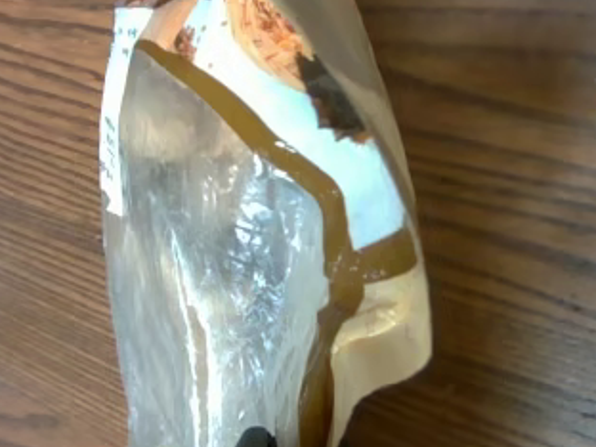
**Question:** Compute the depth of point [566, 300] in camera coordinates. In cm, please. A rough figure will do.
**Answer:** about 14 centimetres

**Question:** Which of point [595, 302] and point [27, 170] is at the greater distance from the camera?
**Answer:** point [27, 170]

**Question:** How far does point [577, 92] sit from point [111, 390]? In cm, please. A rough figure will do.
**Answer:** about 19 centimetres

**Question:** Which sits further from the lens, point [564, 86] or point [111, 390]?
**Answer:** point [111, 390]

**Question:** What's the camera depth reading for point [577, 92]? In cm, please. A rough figure will do.
**Answer:** about 13 centimetres

